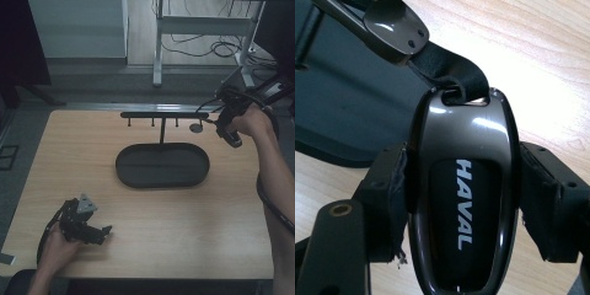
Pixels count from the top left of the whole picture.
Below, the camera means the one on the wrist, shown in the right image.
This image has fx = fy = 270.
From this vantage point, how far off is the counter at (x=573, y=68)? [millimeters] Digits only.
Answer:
276
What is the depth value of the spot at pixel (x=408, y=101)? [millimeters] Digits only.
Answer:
271
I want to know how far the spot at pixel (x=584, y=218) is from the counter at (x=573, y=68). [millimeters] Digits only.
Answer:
250
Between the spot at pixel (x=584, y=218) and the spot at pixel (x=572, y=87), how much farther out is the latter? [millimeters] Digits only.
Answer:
210
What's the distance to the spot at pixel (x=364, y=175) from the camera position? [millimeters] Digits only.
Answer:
279
